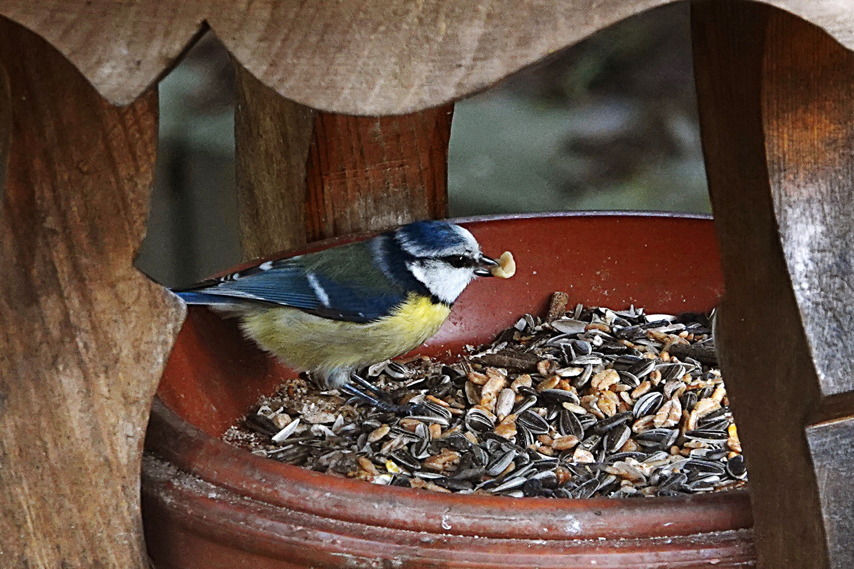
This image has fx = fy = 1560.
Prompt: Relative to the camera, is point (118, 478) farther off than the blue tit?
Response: No.

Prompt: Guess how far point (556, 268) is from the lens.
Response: About 58.1cm.

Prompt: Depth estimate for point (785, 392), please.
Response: About 38.6cm.

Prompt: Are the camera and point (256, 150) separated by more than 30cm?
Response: Yes.

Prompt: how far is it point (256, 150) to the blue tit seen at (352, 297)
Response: About 8.7cm.

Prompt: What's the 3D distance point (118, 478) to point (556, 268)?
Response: About 21.9cm.

